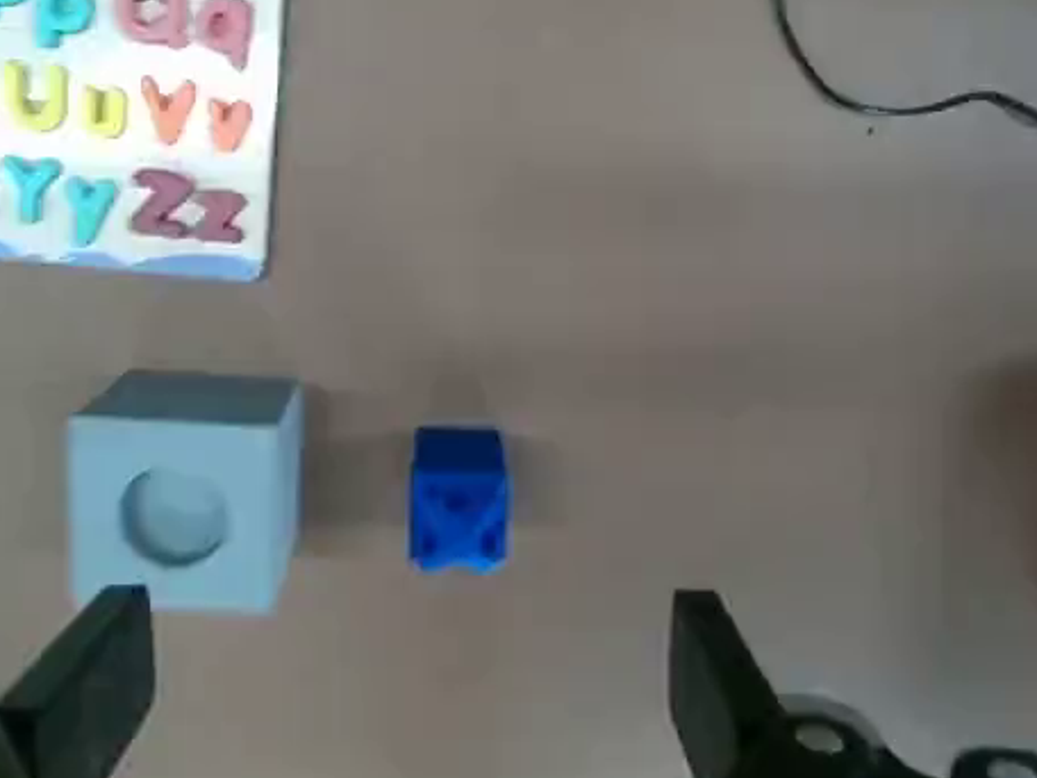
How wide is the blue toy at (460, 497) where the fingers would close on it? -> 4.7cm
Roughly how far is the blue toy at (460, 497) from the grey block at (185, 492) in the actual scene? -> 12.5cm
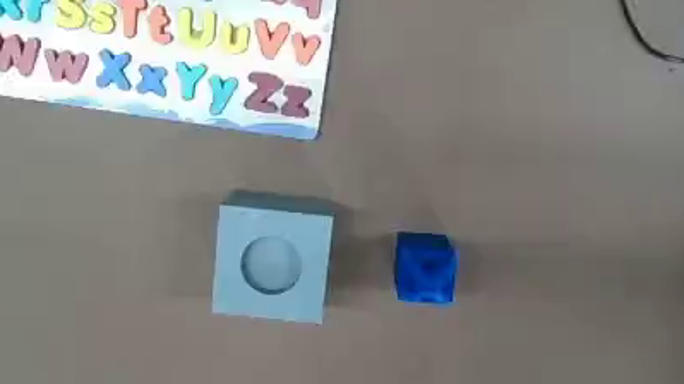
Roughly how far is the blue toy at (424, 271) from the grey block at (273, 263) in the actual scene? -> 12.2cm
